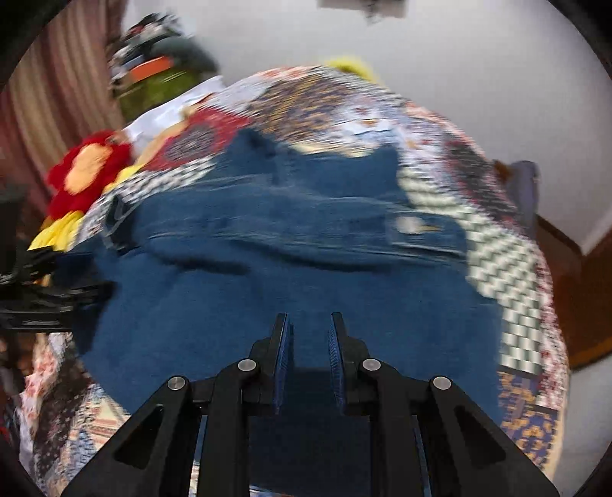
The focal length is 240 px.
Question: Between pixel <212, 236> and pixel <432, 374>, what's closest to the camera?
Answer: Pixel <432, 374>.

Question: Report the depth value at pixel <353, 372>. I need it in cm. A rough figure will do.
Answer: 7 centimeters.

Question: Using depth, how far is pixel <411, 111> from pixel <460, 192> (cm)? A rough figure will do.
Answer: 31 centimeters.

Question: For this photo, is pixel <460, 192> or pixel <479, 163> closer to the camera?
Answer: Pixel <460, 192>.

